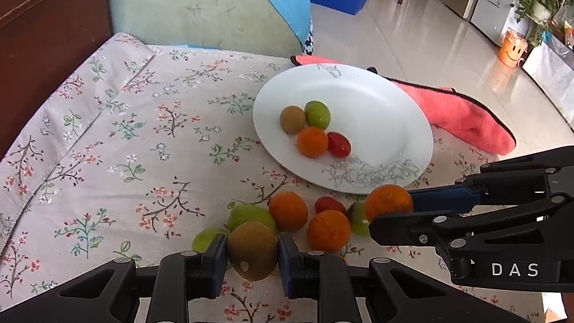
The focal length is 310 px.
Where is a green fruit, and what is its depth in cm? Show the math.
Position in the image: (249, 210)
Endpoints: (229, 217), (273, 219)
Apparent span = √((273 − 229)² + (219 − 217)²) = 44 px
Physical span ≈ 3.3 cm
Depth = focal length × physical span / apparent span = 310 × 3.3 / 44 = 23.2 cm
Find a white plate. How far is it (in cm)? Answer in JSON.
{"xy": [387, 129], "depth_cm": 33.4}
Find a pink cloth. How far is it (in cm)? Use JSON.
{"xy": [450, 110], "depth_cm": 34.0}
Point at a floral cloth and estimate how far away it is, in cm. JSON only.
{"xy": [142, 152], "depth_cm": 29.0}
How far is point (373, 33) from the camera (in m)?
1.473
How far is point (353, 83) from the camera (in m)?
0.376
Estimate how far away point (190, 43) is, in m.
0.463
